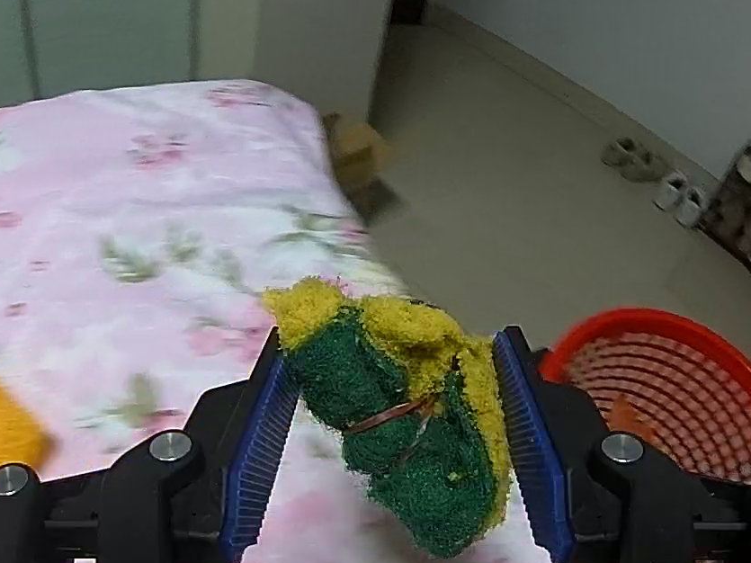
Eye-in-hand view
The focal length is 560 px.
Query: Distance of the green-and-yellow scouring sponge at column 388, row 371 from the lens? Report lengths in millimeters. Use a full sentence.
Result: In camera coordinates, the green-and-yellow scouring sponge at column 388, row 371 has a depth of 110 millimeters.
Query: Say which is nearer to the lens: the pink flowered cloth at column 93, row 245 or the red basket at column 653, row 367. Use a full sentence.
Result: Of the pink flowered cloth at column 93, row 245 and the red basket at column 653, row 367, the one in front from the camera's view is the pink flowered cloth.
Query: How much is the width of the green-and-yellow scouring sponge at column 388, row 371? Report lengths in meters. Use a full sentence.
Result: From the image, the width of the green-and-yellow scouring sponge at column 388, row 371 is estimated at 0.037 meters.
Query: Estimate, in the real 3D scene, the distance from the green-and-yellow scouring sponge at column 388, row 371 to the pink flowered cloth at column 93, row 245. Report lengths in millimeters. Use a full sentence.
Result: The distance of the green-and-yellow scouring sponge at column 388, row 371 from the pink flowered cloth at column 93, row 245 is about 250 millimeters.
